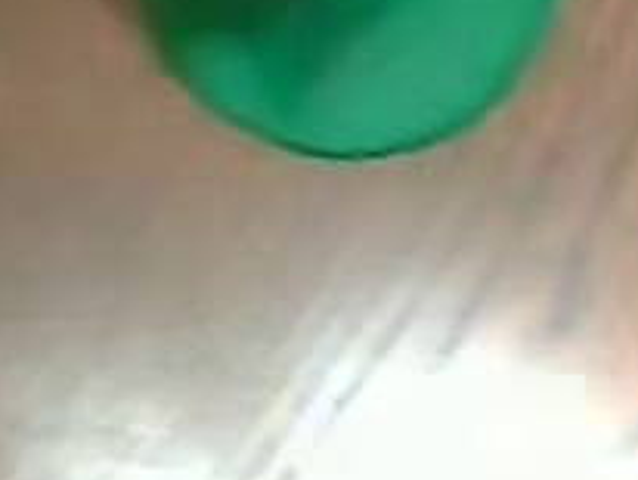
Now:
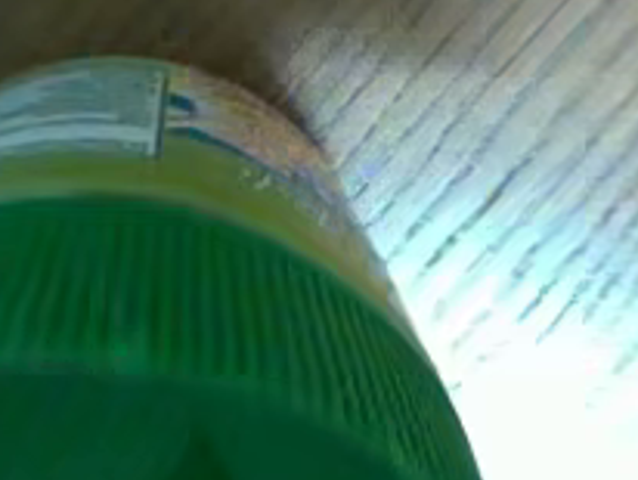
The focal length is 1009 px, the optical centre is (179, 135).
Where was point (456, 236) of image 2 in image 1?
out of view
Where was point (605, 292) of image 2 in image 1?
out of view
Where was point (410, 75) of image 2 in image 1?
out of view
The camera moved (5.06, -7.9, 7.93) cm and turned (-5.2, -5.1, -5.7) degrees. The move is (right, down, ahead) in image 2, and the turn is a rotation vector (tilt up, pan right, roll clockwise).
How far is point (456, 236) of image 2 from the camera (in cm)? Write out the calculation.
Same point in image 1: out of view, so can't triangulate
Depth by eye ~ 14.2 cm
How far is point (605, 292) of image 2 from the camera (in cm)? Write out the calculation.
Same point in image 1: out of view, so can't triangulate
Depth by eye ~ 14.4 cm
